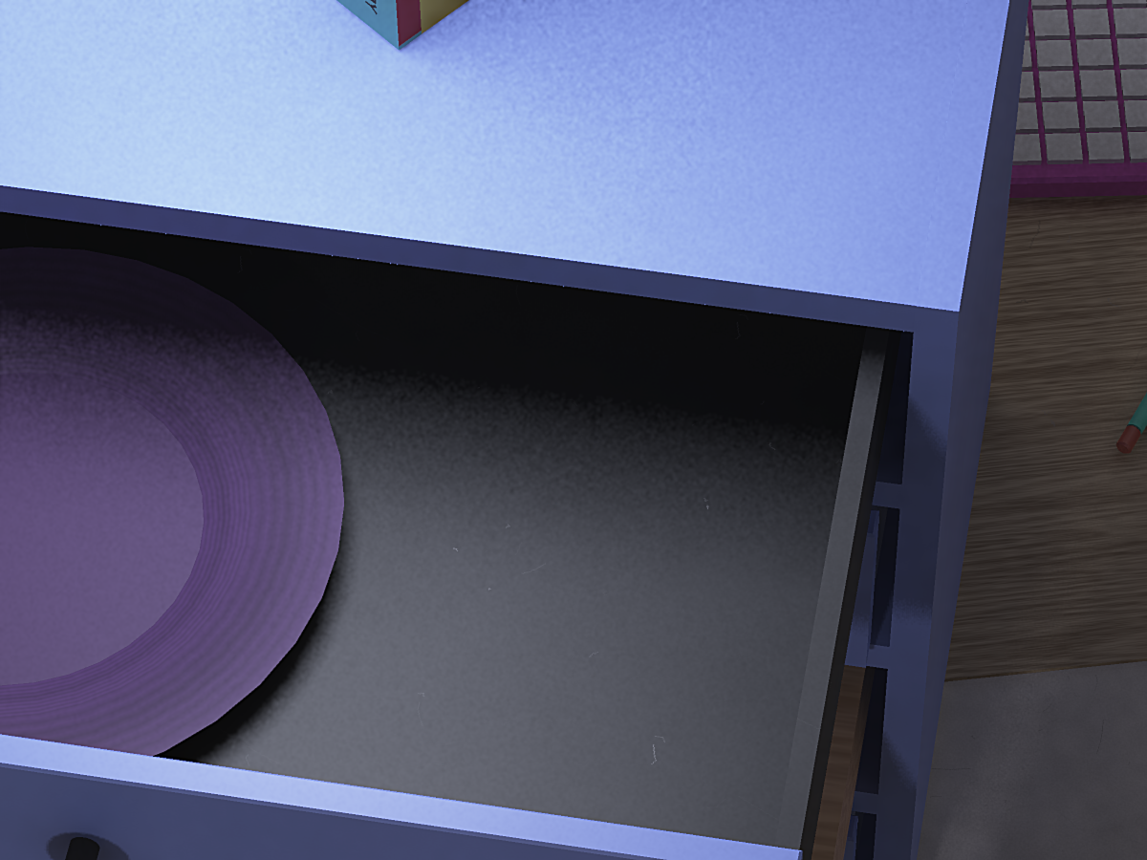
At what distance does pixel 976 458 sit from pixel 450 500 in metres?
0.43

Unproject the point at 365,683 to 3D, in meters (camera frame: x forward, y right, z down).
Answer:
(1.612, -0.072, 0.087)

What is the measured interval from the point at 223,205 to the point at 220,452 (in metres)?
0.10

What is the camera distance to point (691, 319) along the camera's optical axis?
1705 millimetres

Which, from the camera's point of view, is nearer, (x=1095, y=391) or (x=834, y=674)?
(x=834, y=674)

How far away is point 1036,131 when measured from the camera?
2.16m

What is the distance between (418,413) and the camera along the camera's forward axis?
168.1 centimetres

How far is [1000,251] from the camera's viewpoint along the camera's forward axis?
1965mm

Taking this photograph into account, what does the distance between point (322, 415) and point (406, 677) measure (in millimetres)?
108

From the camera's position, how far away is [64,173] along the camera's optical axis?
162.0cm

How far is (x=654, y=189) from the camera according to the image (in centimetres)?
161.2

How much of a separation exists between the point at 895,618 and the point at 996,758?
0.874ft

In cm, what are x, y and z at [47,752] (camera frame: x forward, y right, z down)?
(149.8, -16.8, 10.3)

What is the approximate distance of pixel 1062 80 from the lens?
2.18 metres

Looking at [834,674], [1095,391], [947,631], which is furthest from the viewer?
[1095,391]

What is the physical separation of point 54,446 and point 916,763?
0.37 metres

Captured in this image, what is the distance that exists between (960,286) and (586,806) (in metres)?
0.22

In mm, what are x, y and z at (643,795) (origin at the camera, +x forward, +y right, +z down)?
(1584, 24, 124)

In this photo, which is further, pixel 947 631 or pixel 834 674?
pixel 947 631

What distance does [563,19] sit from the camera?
1659 mm

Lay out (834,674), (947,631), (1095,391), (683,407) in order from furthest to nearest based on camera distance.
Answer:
(1095,391), (947,631), (683,407), (834,674)

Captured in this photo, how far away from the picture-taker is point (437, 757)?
1594 millimetres

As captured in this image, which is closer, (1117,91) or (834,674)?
(834,674)
